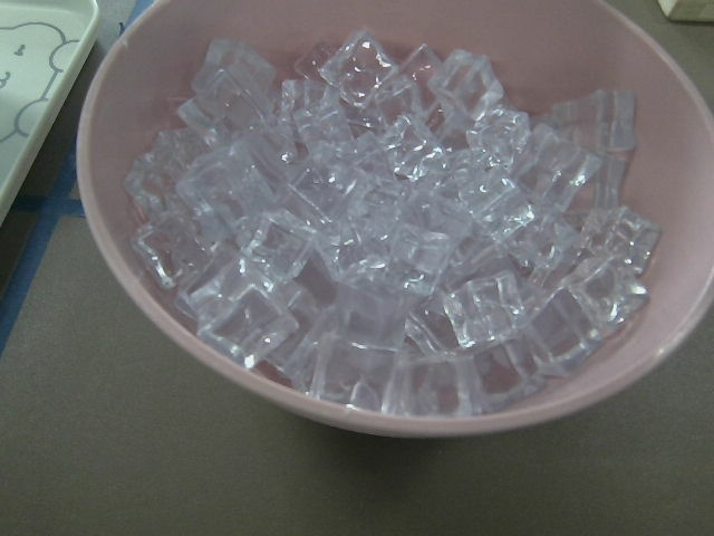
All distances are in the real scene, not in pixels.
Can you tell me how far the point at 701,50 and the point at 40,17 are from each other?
0.428 metres

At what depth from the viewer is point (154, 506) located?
189 mm

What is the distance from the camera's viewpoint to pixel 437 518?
0.634 ft

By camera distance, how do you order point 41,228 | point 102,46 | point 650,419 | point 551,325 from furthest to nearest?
point 102,46 → point 41,228 → point 650,419 → point 551,325

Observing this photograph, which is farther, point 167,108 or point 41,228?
point 41,228

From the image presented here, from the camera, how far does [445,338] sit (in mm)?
173

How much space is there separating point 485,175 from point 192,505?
0.165 m

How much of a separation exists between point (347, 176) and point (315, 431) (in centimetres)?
10.1

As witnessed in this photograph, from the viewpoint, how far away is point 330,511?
0.630 ft

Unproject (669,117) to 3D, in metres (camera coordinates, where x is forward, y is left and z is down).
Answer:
(0.188, -0.114, -0.056)

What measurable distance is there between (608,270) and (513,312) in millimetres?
35

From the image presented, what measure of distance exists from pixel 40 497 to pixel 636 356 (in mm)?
204

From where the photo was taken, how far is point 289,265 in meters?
0.172

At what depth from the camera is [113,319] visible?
0.733ft

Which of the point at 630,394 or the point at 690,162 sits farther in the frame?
the point at 630,394

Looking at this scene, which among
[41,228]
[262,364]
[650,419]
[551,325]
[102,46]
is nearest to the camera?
[262,364]

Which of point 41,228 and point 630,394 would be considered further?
point 41,228

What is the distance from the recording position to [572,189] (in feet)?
0.651

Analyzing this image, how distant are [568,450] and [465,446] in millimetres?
42

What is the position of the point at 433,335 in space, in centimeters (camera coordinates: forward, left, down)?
(17.3, -2.5, 2.2)

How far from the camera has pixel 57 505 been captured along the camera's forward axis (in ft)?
0.615

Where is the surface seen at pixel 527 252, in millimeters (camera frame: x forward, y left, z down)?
(189, -62, -7)

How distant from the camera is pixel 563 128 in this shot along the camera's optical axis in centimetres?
21.3
